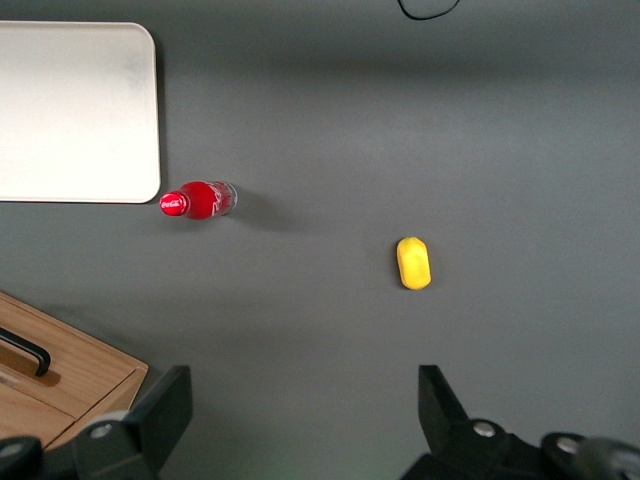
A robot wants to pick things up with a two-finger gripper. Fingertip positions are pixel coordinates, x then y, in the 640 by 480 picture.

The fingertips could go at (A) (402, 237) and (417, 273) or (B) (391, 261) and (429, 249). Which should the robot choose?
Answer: B

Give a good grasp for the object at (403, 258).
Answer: [[391, 266], [431, 258]]

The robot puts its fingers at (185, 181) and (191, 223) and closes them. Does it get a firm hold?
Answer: Yes

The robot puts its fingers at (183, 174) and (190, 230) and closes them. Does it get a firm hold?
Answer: Yes

